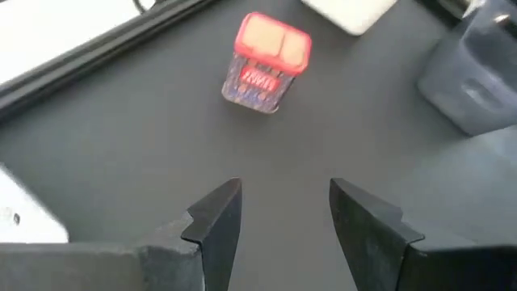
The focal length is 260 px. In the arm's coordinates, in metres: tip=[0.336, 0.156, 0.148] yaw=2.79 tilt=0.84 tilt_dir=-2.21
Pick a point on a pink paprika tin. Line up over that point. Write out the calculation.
Pink paprika tin: at (271, 52)
Spot straight below the gripper: (223, 237)
Error right in the image ≈ 0.019 m
Error up in the image ≈ 0.143 m
Image right, in the arm's axes = (cos(yaw), sin(yaw)) = (cos(2.79), sin(2.79)) = (-0.939, 0.344)
Image up, in the arm's axes = (-sin(yaw), cos(yaw)) = (-0.344, -0.939)
Move = error right · image right + error up · image up = 0.019 · (-0.939, 0.344) + 0.143 · (-0.344, -0.939) = (-0.067, -0.128) m
Goal = tip + move = (0.336, 0.156) + (-0.067, -0.128) = (0.269, 0.028) m
Length of the move = √((-0.067)² + (-0.128)²) = 0.144 m
Lined up before moving (within 0.02 m)? 0.144 ≥ 0.02, so no
